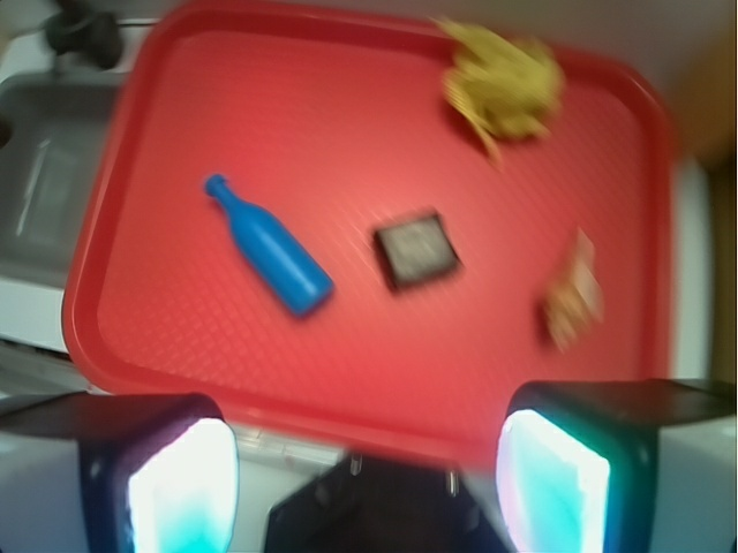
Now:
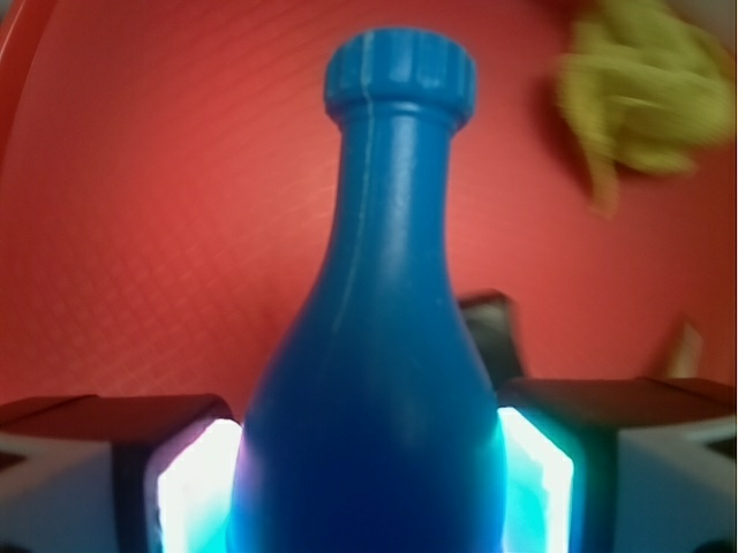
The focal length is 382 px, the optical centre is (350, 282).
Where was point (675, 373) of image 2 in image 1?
[578, 268]
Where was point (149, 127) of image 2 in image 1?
[211, 153]
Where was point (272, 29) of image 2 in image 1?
[276, 93]
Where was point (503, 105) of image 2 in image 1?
[417, 113]
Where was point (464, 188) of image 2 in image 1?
[400, 163]
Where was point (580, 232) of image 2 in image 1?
[482, 178]
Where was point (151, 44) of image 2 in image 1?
[209, 109]
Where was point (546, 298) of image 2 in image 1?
[467, 223]
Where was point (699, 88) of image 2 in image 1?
[530, 72]
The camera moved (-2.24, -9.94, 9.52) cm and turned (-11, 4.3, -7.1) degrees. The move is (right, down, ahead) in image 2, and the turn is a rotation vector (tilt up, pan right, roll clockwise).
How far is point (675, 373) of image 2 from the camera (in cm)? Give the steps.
Match in image 1: (578, 268)
Lens distortion: too large to triangulate
Depth: about 19.7 cm
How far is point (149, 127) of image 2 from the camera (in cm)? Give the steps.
Match in image 1: (211, 153)
Lens distortion: too large to triangulate
Depth: about 16.9 cm
